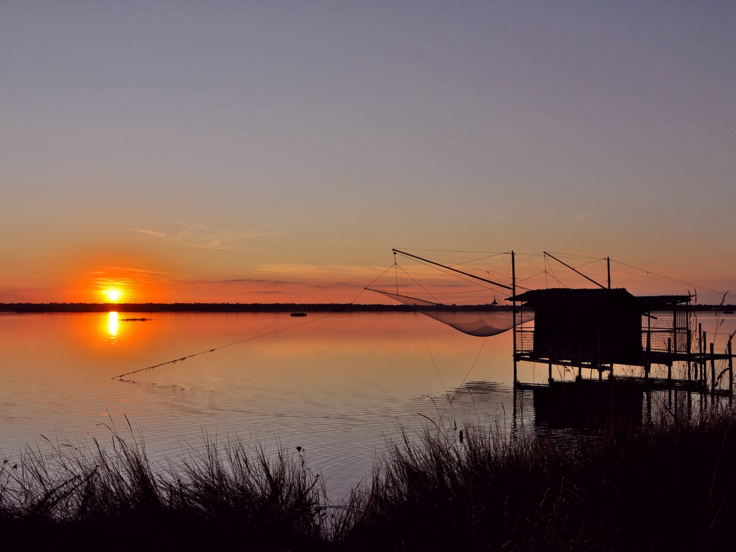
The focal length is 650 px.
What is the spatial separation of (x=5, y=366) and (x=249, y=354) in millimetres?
14527

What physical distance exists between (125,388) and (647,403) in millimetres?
21653

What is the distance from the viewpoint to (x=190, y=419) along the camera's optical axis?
62.4 ft

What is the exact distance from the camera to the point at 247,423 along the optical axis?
732 inches

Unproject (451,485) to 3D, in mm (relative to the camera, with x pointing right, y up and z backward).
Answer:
(813, -2031, -6299)

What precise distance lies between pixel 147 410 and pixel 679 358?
60.5 ft

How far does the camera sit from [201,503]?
235 inches

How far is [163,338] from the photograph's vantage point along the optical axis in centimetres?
6228

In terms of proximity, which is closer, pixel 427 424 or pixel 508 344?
pixel 427 424

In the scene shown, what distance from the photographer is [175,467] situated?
12.1 metres

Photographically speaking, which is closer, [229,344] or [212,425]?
[212,425]

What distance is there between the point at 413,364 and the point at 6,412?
22.6m

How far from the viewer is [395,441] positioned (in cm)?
1499

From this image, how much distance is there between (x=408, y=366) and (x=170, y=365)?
1322 centimetres

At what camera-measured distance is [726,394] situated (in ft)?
69.3

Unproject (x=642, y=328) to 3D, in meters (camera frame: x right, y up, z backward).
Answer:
(12.08, -2.30, -28.38)

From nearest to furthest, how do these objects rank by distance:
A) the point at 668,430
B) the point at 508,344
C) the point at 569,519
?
the point at 569,519 < the point at 668,430 < the point at 508,344

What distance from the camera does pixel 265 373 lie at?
32094mm

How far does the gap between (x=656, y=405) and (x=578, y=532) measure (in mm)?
5811

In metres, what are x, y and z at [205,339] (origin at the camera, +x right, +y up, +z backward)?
(-15.02, -5.92, -60.77)

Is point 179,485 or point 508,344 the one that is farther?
point 508,344

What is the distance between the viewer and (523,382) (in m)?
29.8

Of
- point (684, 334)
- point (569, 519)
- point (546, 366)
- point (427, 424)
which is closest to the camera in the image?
point (569, 519)
